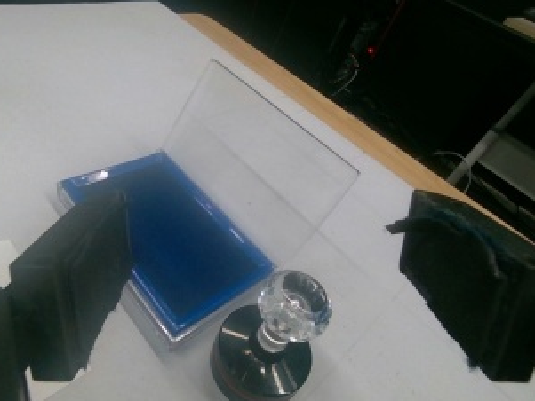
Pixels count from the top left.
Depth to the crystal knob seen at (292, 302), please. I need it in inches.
Roughly 6.7 in

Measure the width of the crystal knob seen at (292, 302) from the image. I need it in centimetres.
Roughly 3.2 cm

